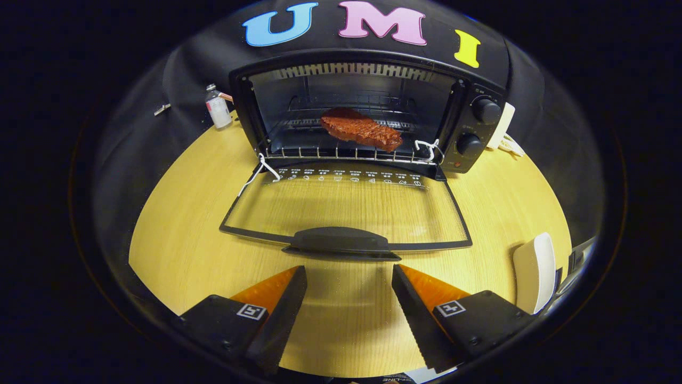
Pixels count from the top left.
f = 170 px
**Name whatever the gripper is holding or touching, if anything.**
Nothing

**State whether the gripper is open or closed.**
The gripper is open.

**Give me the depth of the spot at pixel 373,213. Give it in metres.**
The depth is 0.213 m.

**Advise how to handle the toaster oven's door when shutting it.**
Lift it gently by its handle

